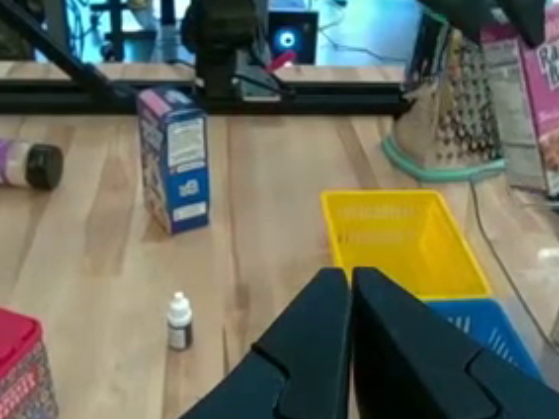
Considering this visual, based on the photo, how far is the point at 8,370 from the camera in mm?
378

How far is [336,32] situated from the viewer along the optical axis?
11.178 ft

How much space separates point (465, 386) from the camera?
65mm

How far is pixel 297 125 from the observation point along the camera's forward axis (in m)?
0.83

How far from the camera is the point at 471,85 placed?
694mm

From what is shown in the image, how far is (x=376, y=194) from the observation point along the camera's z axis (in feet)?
1.93

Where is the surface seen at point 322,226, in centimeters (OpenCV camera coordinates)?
(4.4, 1.6, 64.2)

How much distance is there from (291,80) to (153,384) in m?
0.56

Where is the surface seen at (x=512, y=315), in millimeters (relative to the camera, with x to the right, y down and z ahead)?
(199, 90, 542)

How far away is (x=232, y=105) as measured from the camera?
2.768ft

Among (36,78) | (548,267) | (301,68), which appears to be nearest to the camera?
(548,267)

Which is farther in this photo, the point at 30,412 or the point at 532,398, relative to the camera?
the point at 30,412

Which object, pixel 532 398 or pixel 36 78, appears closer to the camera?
pixel 532 398

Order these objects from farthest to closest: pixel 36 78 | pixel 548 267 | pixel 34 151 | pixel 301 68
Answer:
1. pixel 301 68
2. pixel 36 78
3. pixel 34 151
4. pixel 548 267

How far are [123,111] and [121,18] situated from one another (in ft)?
6.62

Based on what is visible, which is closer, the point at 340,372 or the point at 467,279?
the point at 340,372

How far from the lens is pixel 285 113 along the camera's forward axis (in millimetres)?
858

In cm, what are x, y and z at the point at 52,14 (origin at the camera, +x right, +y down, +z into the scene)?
(-60.5, -52.0, 171.8)

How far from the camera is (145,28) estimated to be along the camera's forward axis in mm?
2860

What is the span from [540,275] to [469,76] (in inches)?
9.12

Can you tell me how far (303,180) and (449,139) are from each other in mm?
174

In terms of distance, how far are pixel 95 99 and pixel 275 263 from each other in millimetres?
385

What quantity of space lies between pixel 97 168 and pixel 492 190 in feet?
1.45
